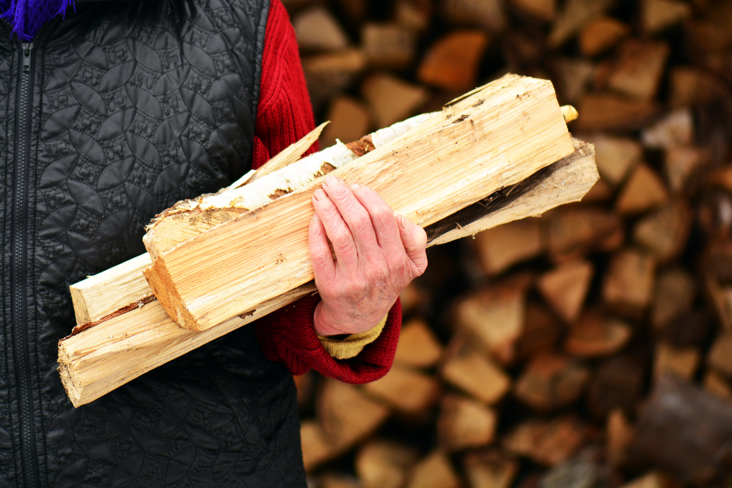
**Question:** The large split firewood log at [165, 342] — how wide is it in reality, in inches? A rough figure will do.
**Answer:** around 4 inches

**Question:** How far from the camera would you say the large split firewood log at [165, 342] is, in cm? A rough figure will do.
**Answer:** around 55 centimeters

